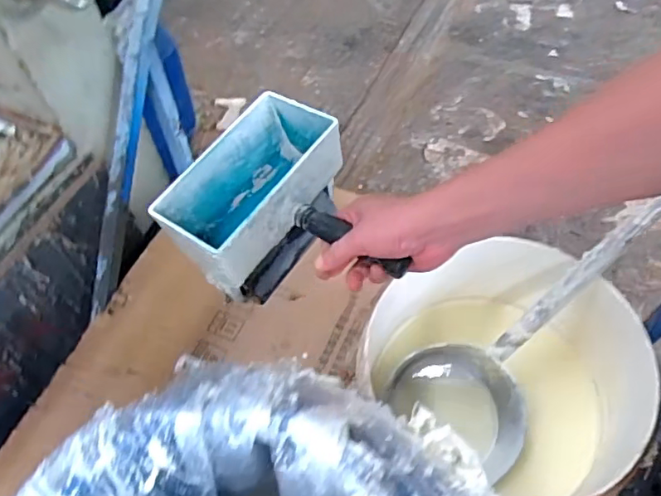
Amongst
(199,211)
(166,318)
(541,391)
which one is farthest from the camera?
(166,318)

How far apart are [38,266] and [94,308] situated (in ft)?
0.45

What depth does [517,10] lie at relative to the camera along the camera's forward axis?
6.275 ft

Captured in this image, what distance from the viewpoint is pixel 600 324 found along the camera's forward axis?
713mm

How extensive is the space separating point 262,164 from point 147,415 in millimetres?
319

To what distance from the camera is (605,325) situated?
711mm

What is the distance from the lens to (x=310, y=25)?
195.1cm

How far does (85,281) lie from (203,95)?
0.91 meters

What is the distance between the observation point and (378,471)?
39.0 cm

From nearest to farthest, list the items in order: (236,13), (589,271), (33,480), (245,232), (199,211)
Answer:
(33,480) < (245,232) < (199,211) < (589,271) < (236,13)

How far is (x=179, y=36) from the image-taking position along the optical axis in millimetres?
1983

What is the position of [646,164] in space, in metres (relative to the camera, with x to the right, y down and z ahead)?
(0.199, -0.052, 0.348)

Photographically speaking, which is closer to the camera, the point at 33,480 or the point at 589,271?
the point at 33,480

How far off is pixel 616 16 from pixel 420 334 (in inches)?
61.84

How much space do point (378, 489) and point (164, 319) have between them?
2.525 ft

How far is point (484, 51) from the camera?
1.81m

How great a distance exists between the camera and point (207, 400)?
0.42 meters

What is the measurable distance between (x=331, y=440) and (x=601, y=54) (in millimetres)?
1792

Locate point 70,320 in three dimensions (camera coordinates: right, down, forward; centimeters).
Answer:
(-51.4, 14.4, 109.6)

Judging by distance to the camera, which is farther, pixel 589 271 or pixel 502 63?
pixel 502 63

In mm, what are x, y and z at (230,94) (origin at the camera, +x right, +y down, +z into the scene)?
(-324, -494, 1789)

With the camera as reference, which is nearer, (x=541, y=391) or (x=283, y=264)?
(x=283, y=264)

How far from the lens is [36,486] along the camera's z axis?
37.8 centimetres
